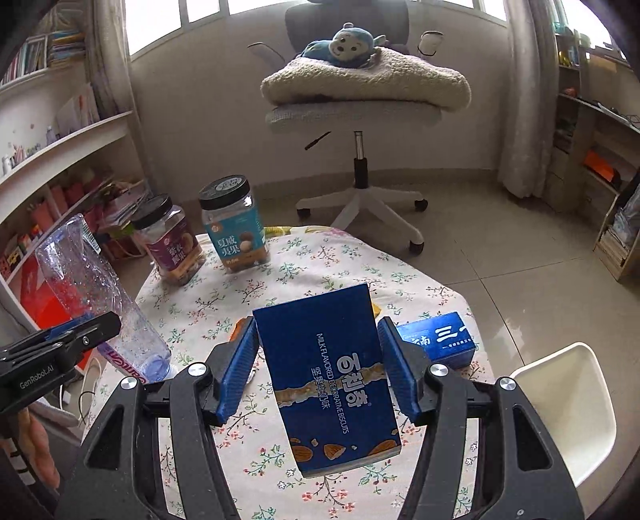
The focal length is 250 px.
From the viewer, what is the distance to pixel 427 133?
109.7 centimetres

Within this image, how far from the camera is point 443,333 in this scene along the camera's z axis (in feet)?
0.84

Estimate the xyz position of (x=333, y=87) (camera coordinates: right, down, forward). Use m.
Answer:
(0.032, -0.422, 0.489)

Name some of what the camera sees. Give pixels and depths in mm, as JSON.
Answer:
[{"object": "dark blue biscuit box", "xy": [328, 384], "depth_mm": 96}, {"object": "small blue carton", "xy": [438, 340], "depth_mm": 251}]

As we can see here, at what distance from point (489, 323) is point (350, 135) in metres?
1.04

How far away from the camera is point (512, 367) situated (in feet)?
1.47

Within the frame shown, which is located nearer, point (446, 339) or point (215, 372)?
point (215, 372)

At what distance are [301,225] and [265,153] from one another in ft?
1.54

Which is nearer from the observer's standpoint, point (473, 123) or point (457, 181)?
point (473, 123)

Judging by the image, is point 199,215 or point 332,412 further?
point 199,215

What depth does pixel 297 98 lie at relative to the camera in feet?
1.79

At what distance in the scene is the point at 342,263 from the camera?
0.44 meters

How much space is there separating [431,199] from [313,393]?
3.976 feet

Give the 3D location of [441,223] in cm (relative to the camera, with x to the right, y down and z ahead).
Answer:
(51.1, -15.9, 94.5)

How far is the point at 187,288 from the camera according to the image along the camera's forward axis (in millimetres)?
431

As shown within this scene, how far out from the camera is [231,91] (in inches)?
37.20

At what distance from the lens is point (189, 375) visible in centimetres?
6.8

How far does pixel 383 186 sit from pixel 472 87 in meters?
0.80
